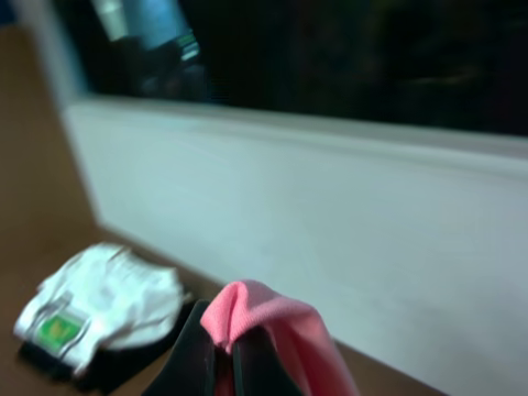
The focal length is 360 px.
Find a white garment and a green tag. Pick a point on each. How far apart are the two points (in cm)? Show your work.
White garment: pixel (122, 290), depth ~ 67.6 cm
Green tag: pixel (58, 330), depth ~ 61.3 cm
Difference in the image plane ~ 10.7 cm
Depth difference = 67.6 - 61.3 = 6.3 cm
Total distance = sqrt(difference in the image plane**2 + depth difference**2) = sqrt(10.7**2 + 6.3**2) = 12.4 cm
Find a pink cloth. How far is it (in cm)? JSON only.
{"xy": [246, 307], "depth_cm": 8.7}
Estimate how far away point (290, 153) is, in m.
0.515
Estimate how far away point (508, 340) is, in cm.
42.4
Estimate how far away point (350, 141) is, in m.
0.452
